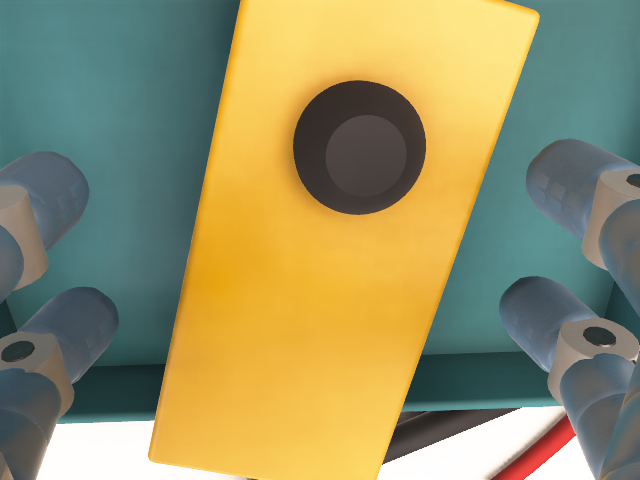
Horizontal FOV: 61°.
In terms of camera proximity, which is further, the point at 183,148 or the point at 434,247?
the point at 183,148

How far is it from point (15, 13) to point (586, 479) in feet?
0.925

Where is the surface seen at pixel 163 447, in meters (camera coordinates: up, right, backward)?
(-0.054, -0.040, -0.141)

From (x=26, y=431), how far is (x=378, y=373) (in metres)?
0.079

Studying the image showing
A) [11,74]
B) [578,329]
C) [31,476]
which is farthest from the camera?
[11,74]

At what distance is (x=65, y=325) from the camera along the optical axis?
0.128 metres

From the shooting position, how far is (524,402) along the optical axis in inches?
7.27

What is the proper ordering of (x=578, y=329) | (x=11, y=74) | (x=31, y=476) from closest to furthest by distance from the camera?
(x=31, y=476), (x=578, y=329), (x=11, y=74)

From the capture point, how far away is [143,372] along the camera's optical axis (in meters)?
0.202

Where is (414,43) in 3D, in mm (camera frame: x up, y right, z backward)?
(41, 20, -115)

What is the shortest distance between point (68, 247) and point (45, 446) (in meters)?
0.086

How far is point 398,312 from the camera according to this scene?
0.440 ft

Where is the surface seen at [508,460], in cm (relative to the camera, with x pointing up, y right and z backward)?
(-9.7, 8.3, -24.0)

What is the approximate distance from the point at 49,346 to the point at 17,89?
0.079 metres

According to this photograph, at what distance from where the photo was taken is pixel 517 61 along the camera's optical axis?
11.8 centimetres

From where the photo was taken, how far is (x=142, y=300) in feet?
0.627

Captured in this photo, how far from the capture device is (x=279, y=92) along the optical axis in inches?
4.56

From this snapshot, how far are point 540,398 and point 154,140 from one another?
15.1 cm

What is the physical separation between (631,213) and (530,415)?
15.6 centimetres

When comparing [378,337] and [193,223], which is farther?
[193,223]

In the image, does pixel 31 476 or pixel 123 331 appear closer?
pixel 31 476

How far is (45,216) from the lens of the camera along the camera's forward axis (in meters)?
0.109

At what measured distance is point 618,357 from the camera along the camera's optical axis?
11.4cm
